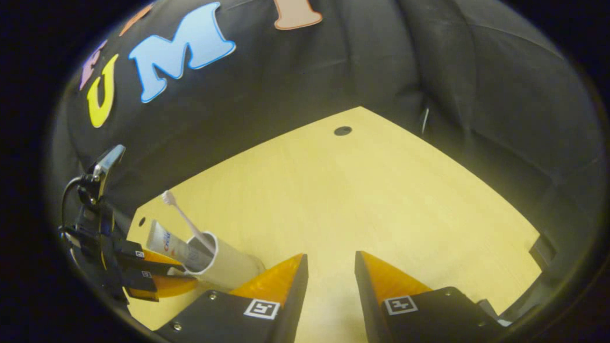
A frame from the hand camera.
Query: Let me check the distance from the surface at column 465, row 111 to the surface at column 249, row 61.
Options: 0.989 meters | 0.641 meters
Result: 0.641 meters
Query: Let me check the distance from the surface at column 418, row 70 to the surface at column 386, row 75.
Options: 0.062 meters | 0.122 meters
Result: 0.122 meters
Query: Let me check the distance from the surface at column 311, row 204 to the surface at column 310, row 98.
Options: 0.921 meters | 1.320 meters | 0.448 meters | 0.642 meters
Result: 0.448 meters
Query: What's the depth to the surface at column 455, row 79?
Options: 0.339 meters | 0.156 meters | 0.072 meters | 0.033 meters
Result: 0.339 meters
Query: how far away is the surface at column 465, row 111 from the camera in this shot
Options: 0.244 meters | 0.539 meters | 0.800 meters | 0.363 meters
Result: 0.363 meters
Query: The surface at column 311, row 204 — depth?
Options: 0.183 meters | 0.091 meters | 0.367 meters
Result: 0.367 meters
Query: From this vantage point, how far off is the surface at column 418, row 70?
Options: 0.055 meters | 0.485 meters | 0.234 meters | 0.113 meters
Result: 0.485 meters
